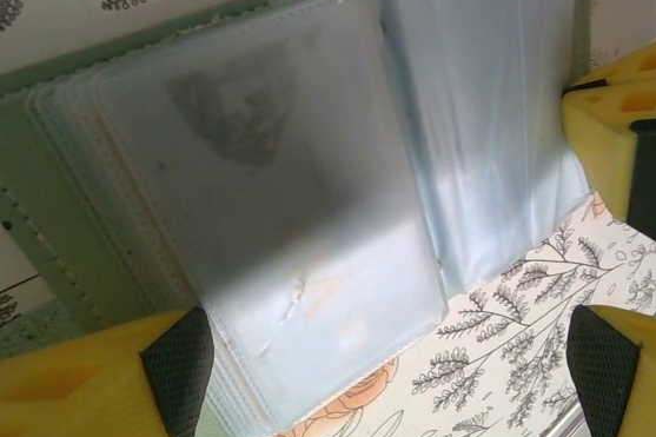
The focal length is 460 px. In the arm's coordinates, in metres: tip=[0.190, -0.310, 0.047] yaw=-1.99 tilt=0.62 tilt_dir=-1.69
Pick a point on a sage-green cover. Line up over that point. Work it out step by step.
Sage-green cover: at (64, 243)
Where the gripper would land: (336, 281)
Gap right in the picture: about -0.052 m
Gap up in the picture: about 0.023 m
Picture right, in the arm's axes = (cos(yaw), sin(yaw)) = (cos(-1.99), sin(-1.99)) = (-0.407, -0.913)
Picture up, in the arm's axes = (-sin(yaw), cos(yaw)) = (0.913, -0.407)
Move = gap right * picture right + gap up * picture up = -0.052 * (-0.407, -0.913) + 0.023 * (0.913, -0.407) = (0.042, 0.038) m
New position = tip + move = (0.190, -0.310) + (0.042, 0.038) = (0.232, -0.272) m
Length of the move = sqrt(0.042^2 + 0.038^2) = 0.057 m
Lined up before moving (within 0.02 m)? 0.057 >= 0.02, so no
